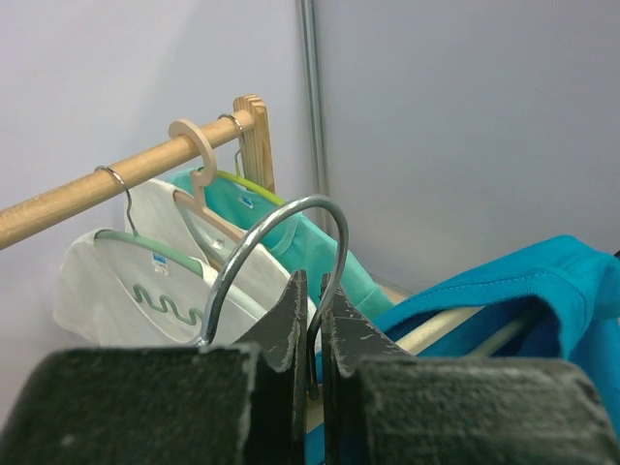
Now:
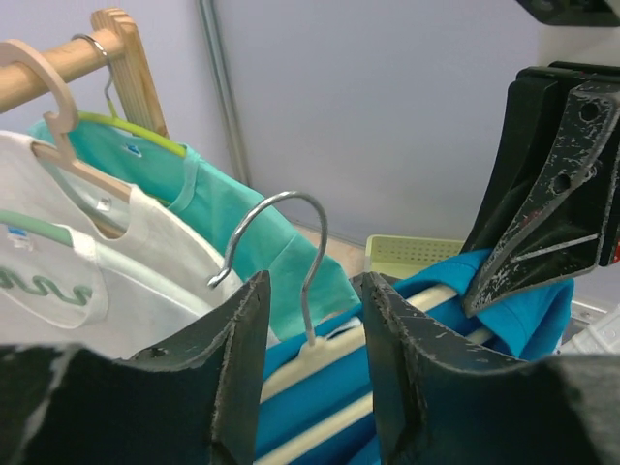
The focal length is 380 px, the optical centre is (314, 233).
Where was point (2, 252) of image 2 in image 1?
[142, 273]
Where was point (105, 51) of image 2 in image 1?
[241, 127]
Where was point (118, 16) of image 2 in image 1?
[254, 101]
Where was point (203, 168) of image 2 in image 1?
[304, 223]
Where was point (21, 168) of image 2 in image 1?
[160, 208]
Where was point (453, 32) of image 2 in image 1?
[540, 116]
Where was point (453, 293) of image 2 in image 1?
moved
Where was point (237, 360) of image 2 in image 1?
on the gripper
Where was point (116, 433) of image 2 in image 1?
on the gripper
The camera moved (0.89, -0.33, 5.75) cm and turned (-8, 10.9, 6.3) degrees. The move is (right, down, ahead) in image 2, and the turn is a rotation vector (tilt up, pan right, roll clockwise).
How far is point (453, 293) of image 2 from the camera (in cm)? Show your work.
Match in image 1: it moved, so can't triangulate
Estimated depth ≈ 19.4 cm
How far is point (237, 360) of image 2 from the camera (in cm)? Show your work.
Match in image 1: it moves with the camera, so can't triangulate
Estimated depth ≈ 9.6 cm
